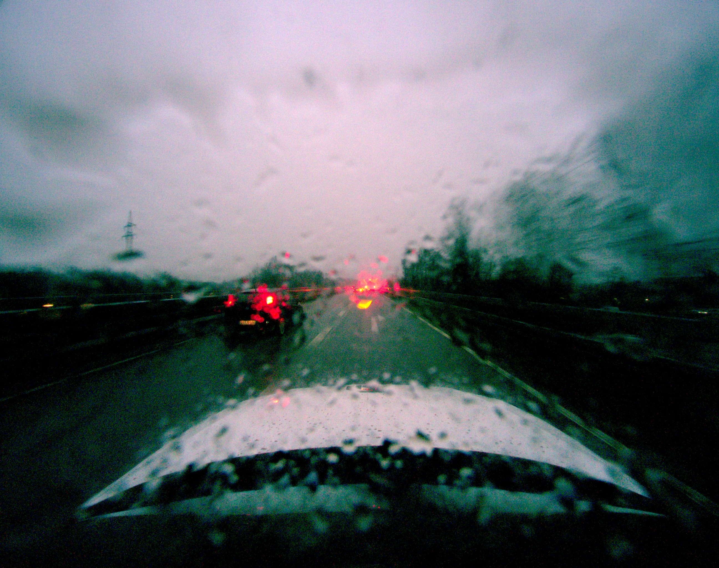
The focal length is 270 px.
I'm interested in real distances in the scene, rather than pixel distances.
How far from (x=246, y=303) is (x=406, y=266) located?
3776 centimetres

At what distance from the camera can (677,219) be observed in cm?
710

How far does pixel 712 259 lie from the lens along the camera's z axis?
21.2ft

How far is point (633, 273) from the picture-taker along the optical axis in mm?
7834

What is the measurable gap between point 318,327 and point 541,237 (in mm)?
9580

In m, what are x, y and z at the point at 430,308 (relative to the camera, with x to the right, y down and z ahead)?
(3.73, 1.46, 15.17)

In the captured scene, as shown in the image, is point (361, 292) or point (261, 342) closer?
point (261, 342)

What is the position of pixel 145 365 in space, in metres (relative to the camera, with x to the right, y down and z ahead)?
(-4.23, 1.59, 5.20)

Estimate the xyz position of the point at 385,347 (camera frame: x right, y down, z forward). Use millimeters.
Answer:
(527, 1579, 6665)

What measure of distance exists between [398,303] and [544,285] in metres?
11.2

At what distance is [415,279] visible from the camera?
41508 millimetres

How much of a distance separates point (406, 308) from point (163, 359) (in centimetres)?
1268

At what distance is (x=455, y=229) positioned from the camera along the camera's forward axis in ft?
62.6

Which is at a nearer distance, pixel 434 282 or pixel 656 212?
pixel 656 212

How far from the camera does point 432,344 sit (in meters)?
6.94

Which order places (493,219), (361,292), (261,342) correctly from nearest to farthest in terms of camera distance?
1. (261,342)
2. (493,219)
3. (361,292)

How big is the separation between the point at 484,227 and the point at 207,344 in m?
23.2

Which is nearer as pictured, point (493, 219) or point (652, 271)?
point (652, 271)

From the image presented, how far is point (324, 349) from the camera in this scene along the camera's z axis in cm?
668

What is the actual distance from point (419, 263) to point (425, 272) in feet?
19.8

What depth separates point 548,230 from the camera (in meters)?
11.3

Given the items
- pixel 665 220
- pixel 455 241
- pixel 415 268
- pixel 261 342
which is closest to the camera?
pixel 261 342

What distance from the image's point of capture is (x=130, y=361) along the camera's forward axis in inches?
223
